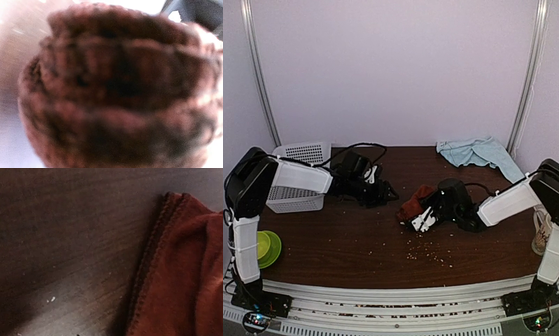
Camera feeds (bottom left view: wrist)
the red towel seen at (187, 288) depth (from camera): 15 cm.
the surface at (99, 283) depth estimate: 14 cm.
deeper object, the surface at (214, 174) vs the surface at (120, 271): The surface at (214, 174).
the surface at (92, 184) camera distance: 14 cm.
